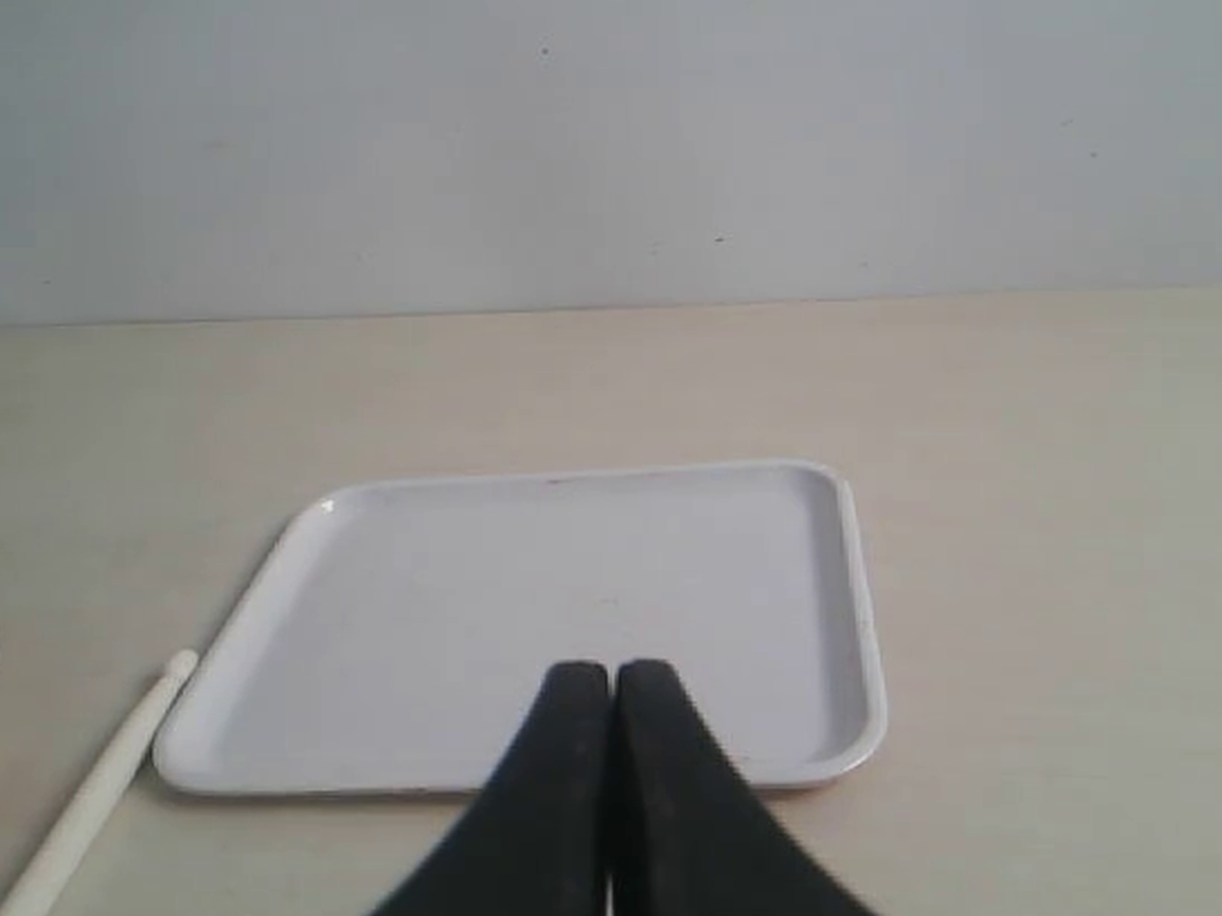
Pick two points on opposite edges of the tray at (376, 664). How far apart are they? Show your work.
Actual size ≈ 26.1 cm
Edge pixels: (222, 633), (869, 621)
Size in pixels = √((869 - 222)² + (633 - 621)²) = 647 px
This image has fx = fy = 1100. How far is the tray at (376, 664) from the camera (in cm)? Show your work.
Distance = focal length · actual size / size in pixels = 1100 · 26.1 / 647 = 44.4 cm
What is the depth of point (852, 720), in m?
0.373
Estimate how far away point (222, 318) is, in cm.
80.0
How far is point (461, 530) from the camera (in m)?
0.510
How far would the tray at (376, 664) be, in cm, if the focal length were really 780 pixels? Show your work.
Distance = focal length · actual size / size in pixels = 780 · 26.1 / 647 = 31.5 cm
